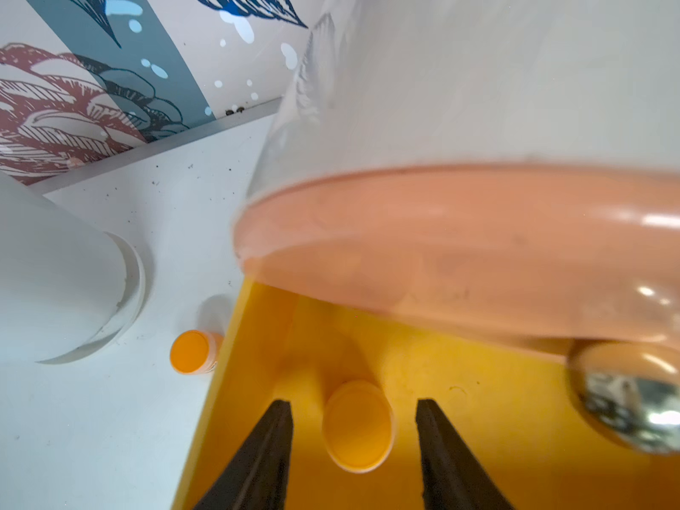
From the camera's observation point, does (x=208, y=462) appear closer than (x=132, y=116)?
Yes

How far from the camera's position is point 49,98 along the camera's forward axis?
0.305 m

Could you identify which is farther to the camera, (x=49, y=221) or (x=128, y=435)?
(x=128, y=435)

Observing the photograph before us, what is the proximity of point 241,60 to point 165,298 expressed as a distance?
26.5cm

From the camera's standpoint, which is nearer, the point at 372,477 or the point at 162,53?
the point at 372,477

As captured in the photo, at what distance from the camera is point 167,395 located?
26.6 centimetres

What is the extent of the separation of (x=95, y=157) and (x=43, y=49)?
0.116 metres

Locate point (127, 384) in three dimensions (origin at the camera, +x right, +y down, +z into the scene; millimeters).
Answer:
(-190, 109, 270)

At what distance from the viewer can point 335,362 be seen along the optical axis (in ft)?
0.556

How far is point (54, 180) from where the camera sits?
0.358 m

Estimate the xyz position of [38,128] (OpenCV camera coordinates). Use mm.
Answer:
(-323, -128, 322)

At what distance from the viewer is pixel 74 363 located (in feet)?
0.913

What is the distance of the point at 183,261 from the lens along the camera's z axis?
0.301 meters

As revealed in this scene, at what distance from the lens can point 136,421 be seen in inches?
10.28

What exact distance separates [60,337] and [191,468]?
20.9 cm

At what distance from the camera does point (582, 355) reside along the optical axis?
0.061 m

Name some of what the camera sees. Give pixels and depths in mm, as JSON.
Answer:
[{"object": "orange paint can", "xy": [357, 426], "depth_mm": 130}]

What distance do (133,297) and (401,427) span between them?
26.0 cm
